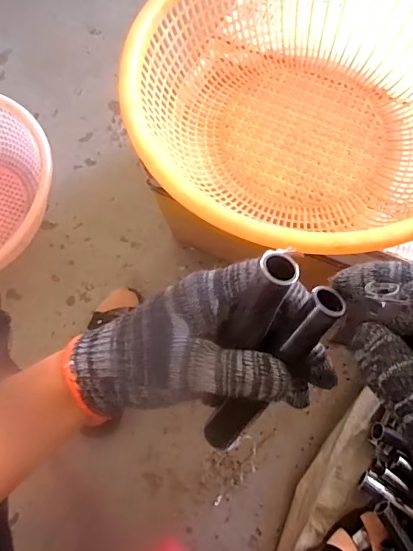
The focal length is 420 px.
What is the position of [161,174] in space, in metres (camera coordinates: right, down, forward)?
(-0.041, -0.095, 0.384)

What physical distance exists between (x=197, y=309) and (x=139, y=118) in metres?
0.260

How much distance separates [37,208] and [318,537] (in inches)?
27.21

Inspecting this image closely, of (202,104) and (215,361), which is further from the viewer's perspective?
(202,104)

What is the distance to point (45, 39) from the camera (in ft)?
3.224

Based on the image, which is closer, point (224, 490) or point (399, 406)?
point (399, 406)

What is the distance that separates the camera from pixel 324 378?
24.1 cm

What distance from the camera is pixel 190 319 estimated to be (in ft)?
0.772

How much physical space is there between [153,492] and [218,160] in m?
0.533

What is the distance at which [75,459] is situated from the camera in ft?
2.435

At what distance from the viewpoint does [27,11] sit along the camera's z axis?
1012mm

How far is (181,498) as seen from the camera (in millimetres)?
703

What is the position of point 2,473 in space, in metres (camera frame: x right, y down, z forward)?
(-0.110, 0.107, 0.259)

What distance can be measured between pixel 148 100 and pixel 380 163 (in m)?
0.297

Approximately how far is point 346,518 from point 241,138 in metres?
0.584

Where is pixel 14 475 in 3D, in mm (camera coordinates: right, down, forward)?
(-106, 110, 263)

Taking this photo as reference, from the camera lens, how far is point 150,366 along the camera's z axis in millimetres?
233

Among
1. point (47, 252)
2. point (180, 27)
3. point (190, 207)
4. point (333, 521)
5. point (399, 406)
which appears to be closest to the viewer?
point (399, 406)

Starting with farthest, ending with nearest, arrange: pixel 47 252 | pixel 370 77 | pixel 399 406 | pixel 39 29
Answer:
pixel 39 29 > pixel 47 252 > pixel 370 77 > pixel 399 406

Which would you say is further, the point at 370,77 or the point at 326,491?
the point at 326,491

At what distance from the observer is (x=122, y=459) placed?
738 millimetres

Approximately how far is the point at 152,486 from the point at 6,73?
0.920 metres

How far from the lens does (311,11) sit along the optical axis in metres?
0.524
